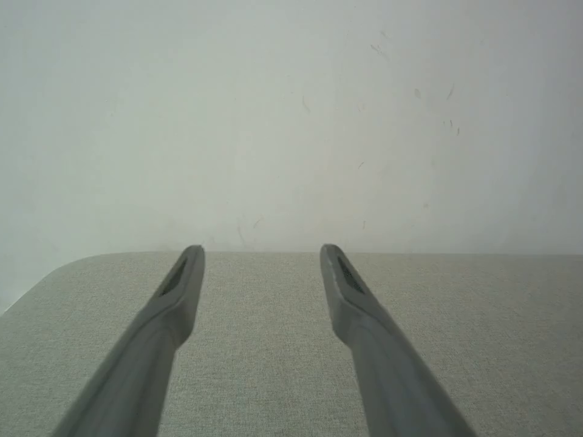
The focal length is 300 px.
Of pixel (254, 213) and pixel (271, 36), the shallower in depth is pixel (271, 36).
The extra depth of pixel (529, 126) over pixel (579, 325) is 26.1 cm.
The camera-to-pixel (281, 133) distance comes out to 56.8 cm.
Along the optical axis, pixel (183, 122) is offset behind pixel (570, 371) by 26.9 cm.
